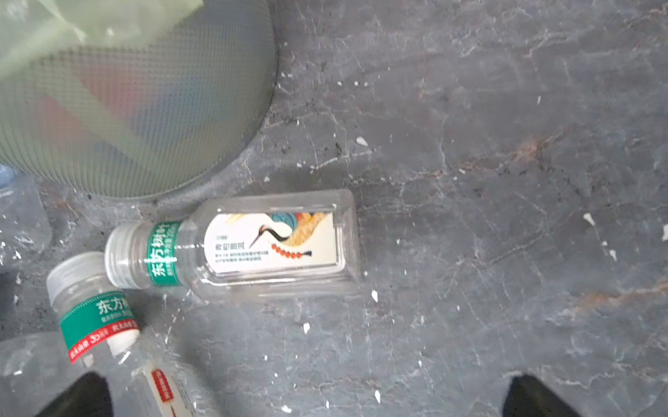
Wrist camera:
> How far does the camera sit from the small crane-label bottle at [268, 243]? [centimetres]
24.2
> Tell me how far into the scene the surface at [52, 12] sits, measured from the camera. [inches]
4.3
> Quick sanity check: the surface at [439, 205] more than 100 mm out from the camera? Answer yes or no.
yes
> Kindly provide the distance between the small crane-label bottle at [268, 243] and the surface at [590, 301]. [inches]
8.2
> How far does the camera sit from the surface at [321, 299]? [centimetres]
29.3
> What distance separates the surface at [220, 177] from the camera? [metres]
0.319
